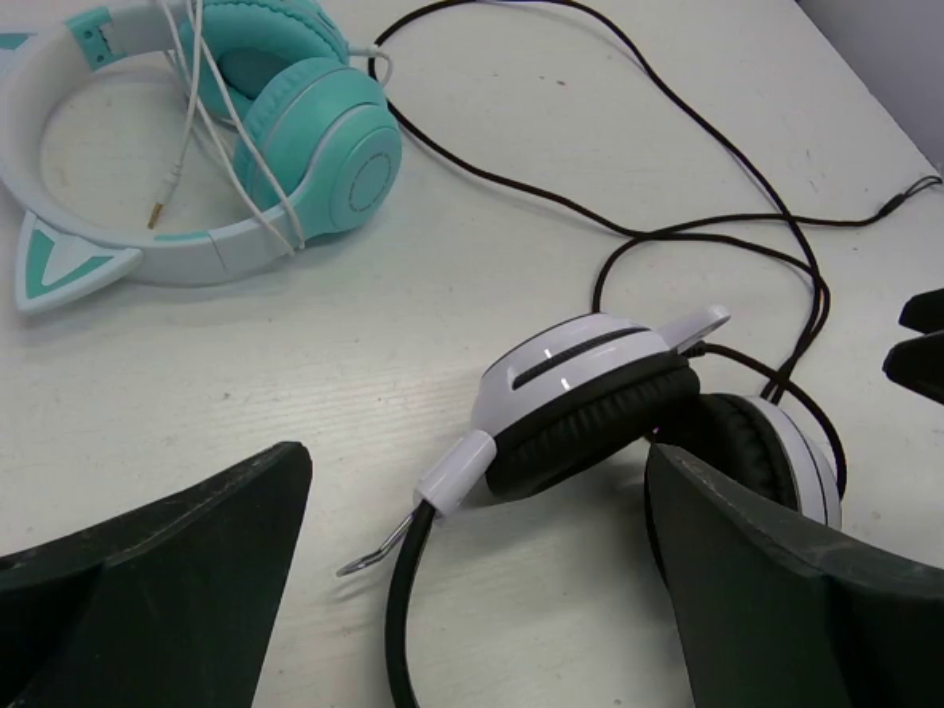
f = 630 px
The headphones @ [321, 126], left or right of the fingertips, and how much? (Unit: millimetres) Left by 77 mm
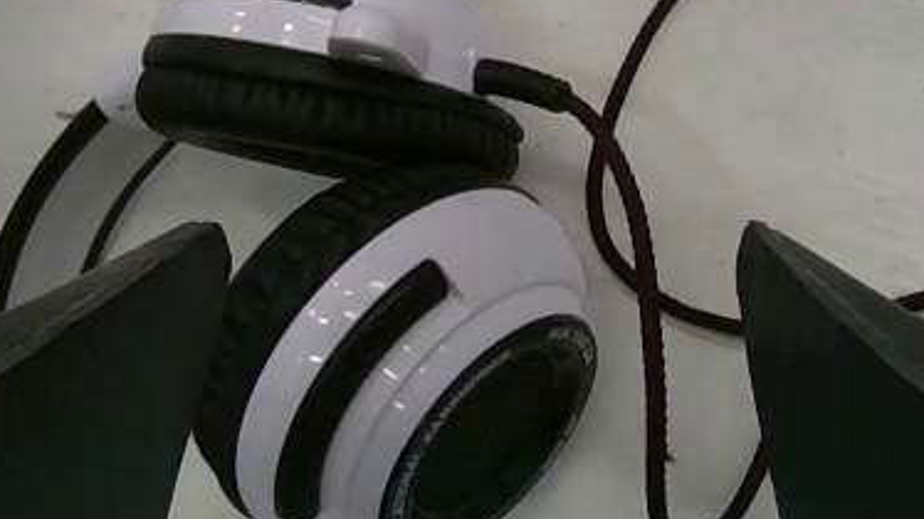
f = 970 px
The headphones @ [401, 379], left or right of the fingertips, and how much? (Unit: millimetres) Left by 17 mm
